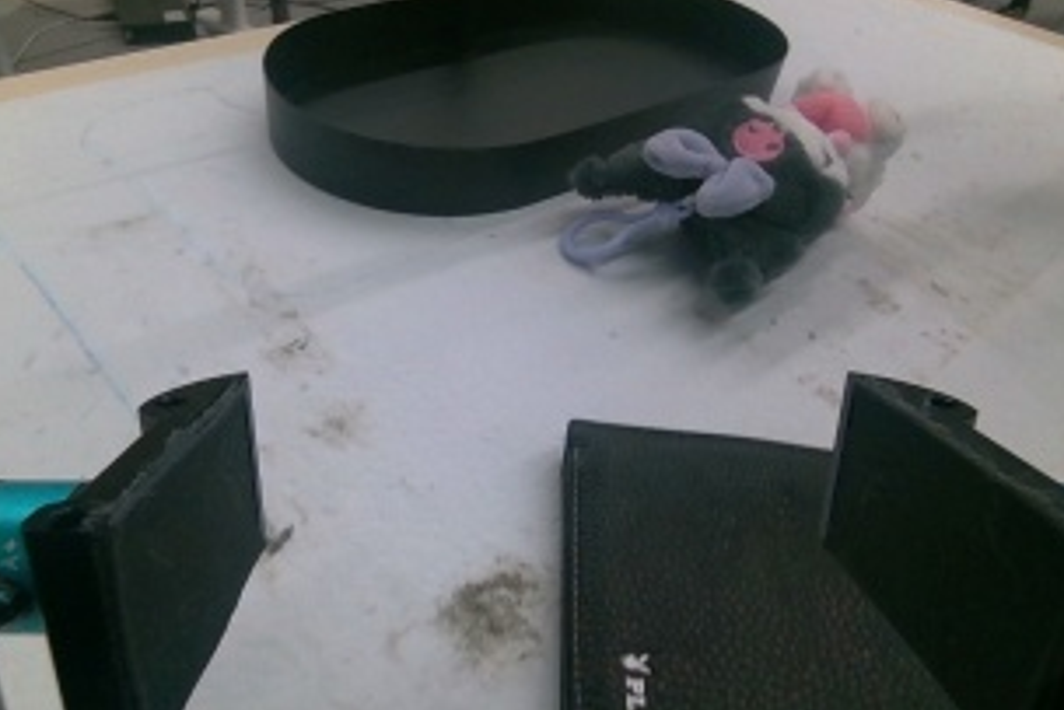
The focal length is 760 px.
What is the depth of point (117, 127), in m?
0.344
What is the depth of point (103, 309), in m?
0.252
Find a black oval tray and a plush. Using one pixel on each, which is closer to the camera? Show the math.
Black oval tray: pixel (446, 96), depth ≈ 38.7 cm
Plush: pixel (750, 180), depth ≈ 26.4 cm
Depths: 26.4 < 38.7
Closer to the camera: plush
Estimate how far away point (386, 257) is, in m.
0.289
